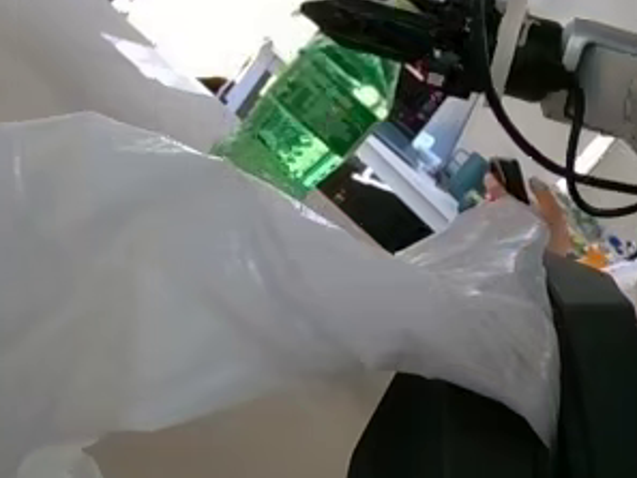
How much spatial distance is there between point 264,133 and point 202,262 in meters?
0.381

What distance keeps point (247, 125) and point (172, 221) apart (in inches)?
15.29

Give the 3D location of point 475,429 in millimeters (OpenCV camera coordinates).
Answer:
(12, 15, 64)

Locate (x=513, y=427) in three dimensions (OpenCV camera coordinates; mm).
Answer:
(15, 15, 64)

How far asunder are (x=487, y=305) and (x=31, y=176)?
4.9 cm

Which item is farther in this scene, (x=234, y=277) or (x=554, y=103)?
(x=554, y=103)

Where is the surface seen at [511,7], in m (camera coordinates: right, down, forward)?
(0.099, -0.120, 0.422)

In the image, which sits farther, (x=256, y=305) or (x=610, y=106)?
(x=610, y=106)

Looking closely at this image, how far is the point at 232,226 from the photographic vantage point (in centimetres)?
7.8

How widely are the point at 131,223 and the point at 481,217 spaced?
0.035m

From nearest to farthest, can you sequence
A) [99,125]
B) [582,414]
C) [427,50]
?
[582,414] → [99,125] → [427,50]

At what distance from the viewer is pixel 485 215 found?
3.51 inches

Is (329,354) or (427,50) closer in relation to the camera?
(329,354)

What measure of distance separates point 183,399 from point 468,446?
0.123 feet

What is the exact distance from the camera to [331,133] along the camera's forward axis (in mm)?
443

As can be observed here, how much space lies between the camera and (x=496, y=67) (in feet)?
1.420

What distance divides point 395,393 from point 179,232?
2.6cm

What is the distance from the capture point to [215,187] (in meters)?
0.080

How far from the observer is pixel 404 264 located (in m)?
0.072

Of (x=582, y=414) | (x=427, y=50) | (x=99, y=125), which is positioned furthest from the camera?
(x=427, y=50)

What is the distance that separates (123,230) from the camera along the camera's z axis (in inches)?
3.32

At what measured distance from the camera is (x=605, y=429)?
0.061 m

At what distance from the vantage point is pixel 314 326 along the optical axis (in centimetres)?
7.3
